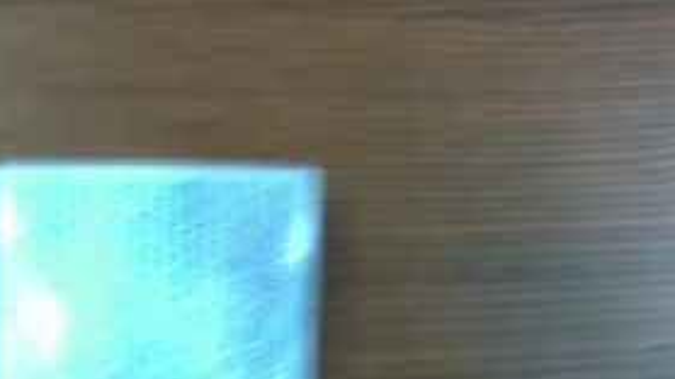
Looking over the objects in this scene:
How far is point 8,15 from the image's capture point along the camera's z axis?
5.42 inches

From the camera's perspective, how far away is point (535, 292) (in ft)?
0.549

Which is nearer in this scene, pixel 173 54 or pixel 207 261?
pixel 207 261

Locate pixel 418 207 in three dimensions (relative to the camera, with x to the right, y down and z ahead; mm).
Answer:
(15, 4, 160)

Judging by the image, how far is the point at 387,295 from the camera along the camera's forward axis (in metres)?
0.158

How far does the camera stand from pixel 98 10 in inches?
5.64

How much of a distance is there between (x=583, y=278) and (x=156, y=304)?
9.4 cm

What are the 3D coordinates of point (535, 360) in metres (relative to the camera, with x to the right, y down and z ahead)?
(0.038, 0.034, 0.167)

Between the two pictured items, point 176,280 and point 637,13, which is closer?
point 176,280

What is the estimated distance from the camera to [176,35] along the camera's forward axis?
0.148 metres

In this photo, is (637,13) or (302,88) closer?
(302,88)

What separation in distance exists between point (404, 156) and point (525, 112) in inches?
1.05

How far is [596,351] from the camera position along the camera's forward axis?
0.171 meters

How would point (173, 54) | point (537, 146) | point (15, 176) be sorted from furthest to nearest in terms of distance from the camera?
point (537, 146), point (173, 54), point (15, 176)

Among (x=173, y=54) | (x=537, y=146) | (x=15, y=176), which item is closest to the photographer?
(x=15, y=176)

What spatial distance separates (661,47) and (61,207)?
0.419 ft

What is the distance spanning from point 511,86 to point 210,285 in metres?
0.080

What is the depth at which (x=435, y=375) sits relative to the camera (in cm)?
16.0

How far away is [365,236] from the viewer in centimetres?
15.7

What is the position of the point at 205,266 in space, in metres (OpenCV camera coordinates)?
(-0.020, 0.012, 0.118)

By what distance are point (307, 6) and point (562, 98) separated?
0.055 meters

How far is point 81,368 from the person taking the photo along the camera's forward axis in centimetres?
11.1
